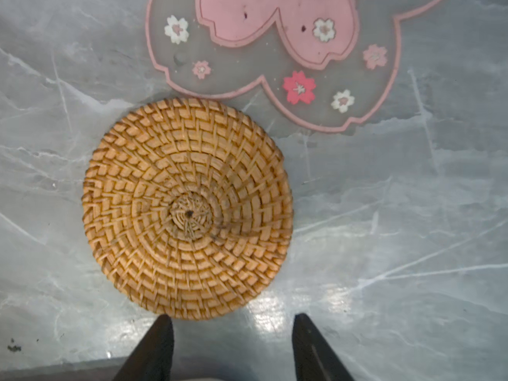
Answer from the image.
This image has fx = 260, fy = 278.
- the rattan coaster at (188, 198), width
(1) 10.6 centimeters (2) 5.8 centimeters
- (1)
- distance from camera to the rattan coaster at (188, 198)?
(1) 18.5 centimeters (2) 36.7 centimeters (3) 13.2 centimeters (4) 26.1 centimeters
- (3)
